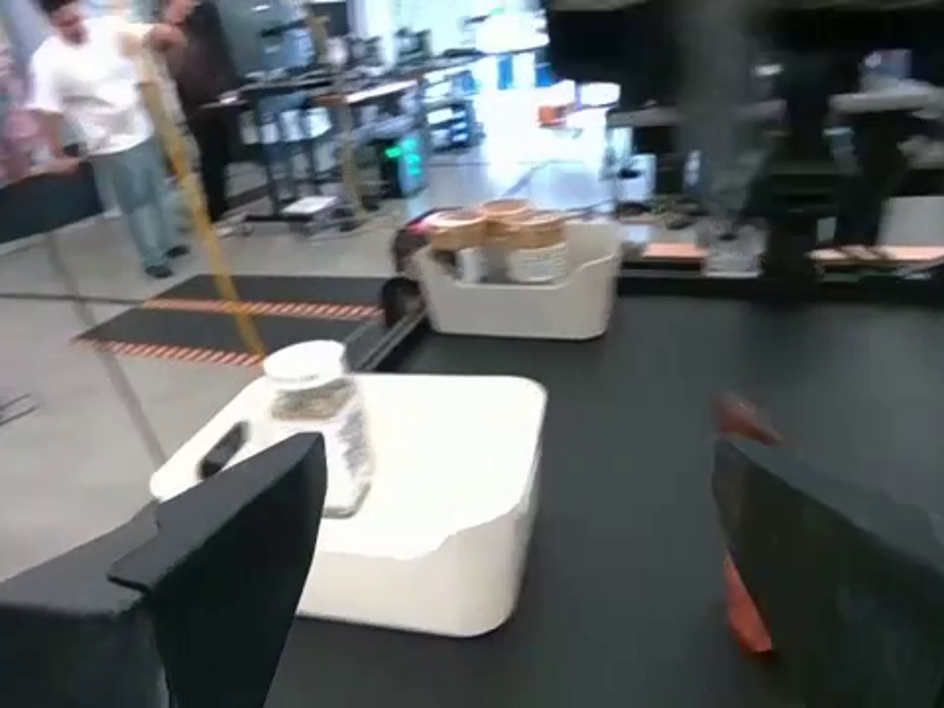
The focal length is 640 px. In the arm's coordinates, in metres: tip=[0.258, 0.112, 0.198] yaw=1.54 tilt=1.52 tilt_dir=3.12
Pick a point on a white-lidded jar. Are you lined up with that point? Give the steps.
White-lidded jar: at (319, 404)
Going straight down, the gripper lands: below the picture
Offset right in the picture: about -0.110 m
Offset up in the picture: about 0.251 m
Picture right, in the arm's axes = (cos(yaw), sin(yaw)) = (cos(1.54), sin(1.54)) = (0.031, 1.000)
Picture up, in the arm's axes = (-sin(yaw), cos(yaw)) = (-1.000, 0.031)
Move = offset right * picture right + offset up * picture up = -0.110 * (0.031, 1.000) + 0.251 * (-1.000, 0.031) = (-0.254, -0.102) m
Goal = tip + move = (0.258, 0.112) + (-0.254, -0.102) = (0.004, 0.010) m
Length of the move = sqrt((-0.254)^2 + (-0.102)^2) = 0.274 m
Lined up (within 0.02 m)? 0.274 >= 0.02, so no
